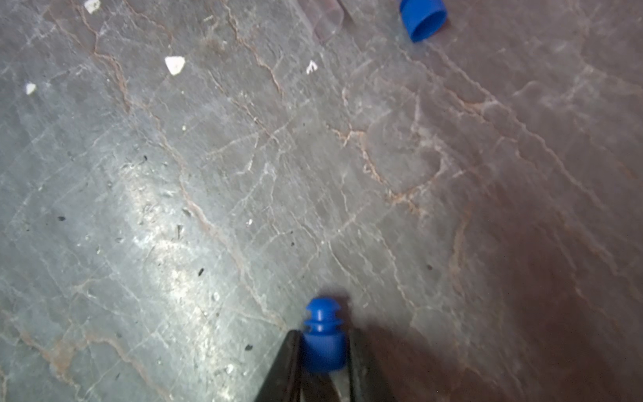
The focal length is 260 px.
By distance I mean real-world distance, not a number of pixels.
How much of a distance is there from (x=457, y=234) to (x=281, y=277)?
7.2cm

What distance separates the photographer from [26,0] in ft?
0.39

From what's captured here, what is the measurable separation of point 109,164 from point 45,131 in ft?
0.11

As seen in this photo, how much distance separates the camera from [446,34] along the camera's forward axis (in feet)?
0.38

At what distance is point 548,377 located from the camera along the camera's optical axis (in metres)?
0.10

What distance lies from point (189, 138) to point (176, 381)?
0.09 metres

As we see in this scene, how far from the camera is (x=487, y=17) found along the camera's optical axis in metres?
0.12

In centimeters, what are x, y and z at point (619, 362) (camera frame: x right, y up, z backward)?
(11.1, -5.6, -9.8)

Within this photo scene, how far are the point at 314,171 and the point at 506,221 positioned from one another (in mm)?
78

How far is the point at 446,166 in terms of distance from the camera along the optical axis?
0.355ft

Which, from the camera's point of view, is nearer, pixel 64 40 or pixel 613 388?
pixel 613 388

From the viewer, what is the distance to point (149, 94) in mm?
114

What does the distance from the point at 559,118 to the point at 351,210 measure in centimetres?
9.4

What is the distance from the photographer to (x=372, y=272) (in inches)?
4.07

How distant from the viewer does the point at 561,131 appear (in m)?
0.11

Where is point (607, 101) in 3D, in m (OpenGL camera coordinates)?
(0.120, 0.039, -0.111)

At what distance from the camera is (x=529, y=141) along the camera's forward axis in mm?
109

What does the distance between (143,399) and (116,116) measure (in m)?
0.11

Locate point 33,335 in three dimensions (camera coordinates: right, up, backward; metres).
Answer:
(-0.111, -0.049, -0.102)
